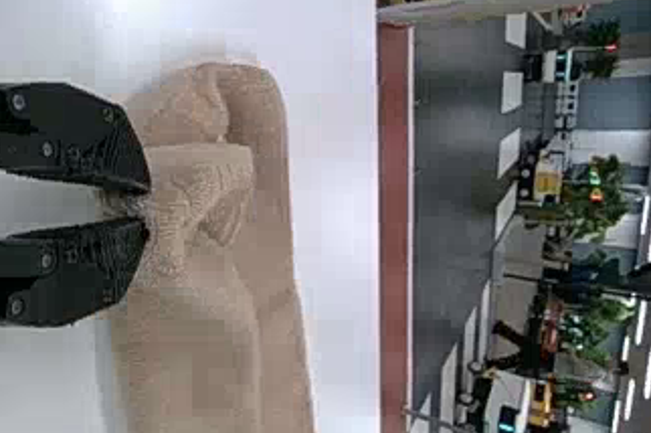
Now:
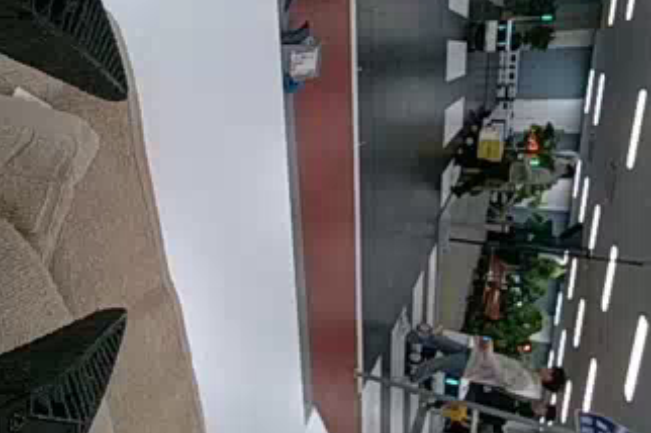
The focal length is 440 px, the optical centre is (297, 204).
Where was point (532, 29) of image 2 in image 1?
[594, 58]
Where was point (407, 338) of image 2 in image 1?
[457, 378]
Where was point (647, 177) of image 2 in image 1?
out of view
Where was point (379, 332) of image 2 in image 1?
[429, 370]
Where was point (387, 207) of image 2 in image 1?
[439, 239]
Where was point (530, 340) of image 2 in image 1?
[593, 388]
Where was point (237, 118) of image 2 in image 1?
[342, 174]
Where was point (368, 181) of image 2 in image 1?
[422, 213]
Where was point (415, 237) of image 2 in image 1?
[468, 270]
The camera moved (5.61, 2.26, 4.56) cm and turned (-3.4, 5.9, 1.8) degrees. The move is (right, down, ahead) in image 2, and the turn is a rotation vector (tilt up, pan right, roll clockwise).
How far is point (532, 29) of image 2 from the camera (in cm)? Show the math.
Match in image 1: (594, 58)
Lens distortion: small
With the camera's turn undone = (594, 58) rotated by (3.4, -5.9, -1.8) degrees = (533, 30)
Disparity in x = 533 - 532 = 1 px, too small to triangulate
Depth by eye ≈ 1209.2 cm
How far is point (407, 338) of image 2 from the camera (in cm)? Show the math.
Match in image 1: (457, 378)
Lens distortion: small
With the camera's turn undone = (457, 378) rotated by (3.4, -5.9, -1.8) degrees = (409, 339)
Disparity in x = 409 - 407 = 2 px, too small to triangulate
Depth by eye ≈ 519.4 cm
